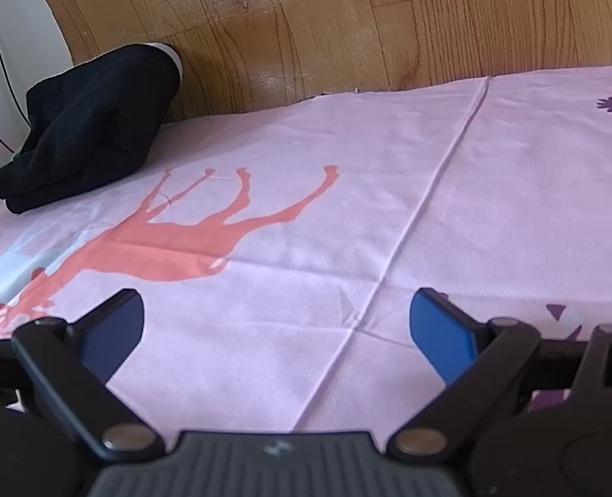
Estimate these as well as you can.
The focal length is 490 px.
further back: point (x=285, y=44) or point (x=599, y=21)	Point (x=285, y=44)
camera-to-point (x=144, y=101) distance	353 millimetres
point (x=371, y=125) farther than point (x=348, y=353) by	156 millimetres
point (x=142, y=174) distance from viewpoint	368 millimetres
